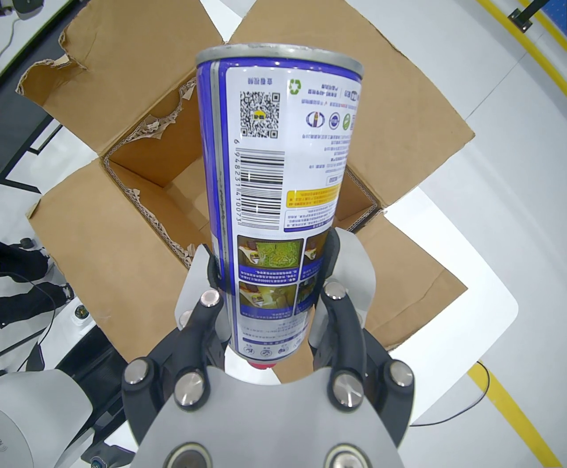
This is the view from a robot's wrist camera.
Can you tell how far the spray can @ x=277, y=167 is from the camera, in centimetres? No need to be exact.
7 cm

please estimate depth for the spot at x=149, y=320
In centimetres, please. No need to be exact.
25 cm

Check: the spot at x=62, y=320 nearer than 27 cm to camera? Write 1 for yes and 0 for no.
0

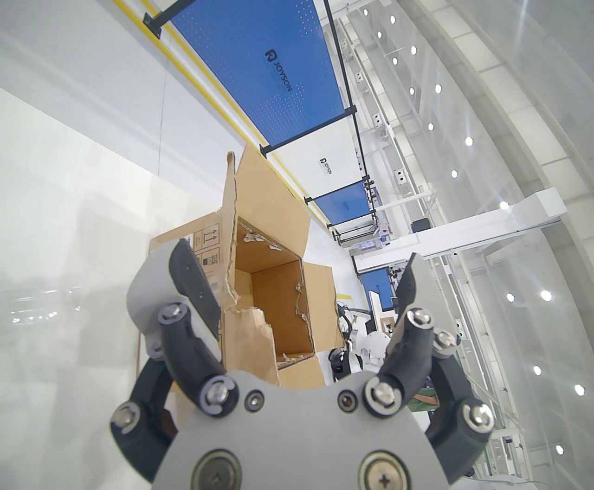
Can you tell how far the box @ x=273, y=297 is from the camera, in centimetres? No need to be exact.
58 cm

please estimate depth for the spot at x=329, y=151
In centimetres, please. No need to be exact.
276 cm

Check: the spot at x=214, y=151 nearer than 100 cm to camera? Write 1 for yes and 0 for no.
0

